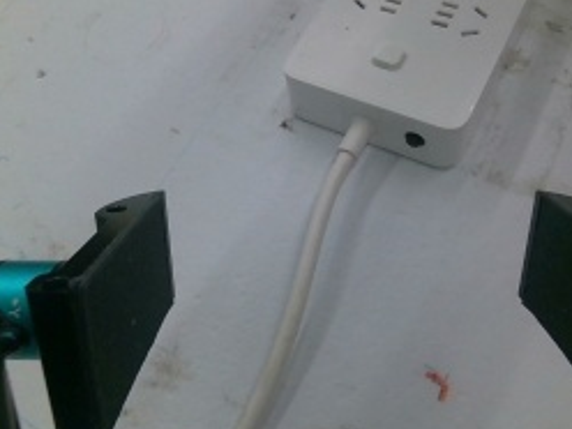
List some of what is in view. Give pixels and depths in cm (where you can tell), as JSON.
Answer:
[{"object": "cord", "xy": [294, 317]}, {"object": "strip", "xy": [418, 33], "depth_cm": 22.2}]

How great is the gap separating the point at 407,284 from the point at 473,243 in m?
0.033

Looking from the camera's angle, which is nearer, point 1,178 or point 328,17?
point 328,17

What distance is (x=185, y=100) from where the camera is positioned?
26.7 centimetres

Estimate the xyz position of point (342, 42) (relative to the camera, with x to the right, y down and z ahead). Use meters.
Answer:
(0.026, -0.078, 0.227)

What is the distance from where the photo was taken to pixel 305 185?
231 mm

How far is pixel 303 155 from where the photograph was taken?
238mm

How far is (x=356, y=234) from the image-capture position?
0.215 meters

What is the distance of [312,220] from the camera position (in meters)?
0.214

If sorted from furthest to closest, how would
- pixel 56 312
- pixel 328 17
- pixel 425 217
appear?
pixel 328 17 > pixel 425 217 > pixel 56 312

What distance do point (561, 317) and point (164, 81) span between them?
0.776 ft

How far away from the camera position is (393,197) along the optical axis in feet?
0.723

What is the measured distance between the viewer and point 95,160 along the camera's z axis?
0.259 metres

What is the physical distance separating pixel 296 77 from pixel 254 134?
0.040m

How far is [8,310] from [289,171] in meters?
0.167

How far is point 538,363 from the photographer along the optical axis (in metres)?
0.180

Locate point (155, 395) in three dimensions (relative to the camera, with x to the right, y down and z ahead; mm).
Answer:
(-51, 71, 198)

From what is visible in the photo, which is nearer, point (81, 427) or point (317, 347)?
point (81, 427)
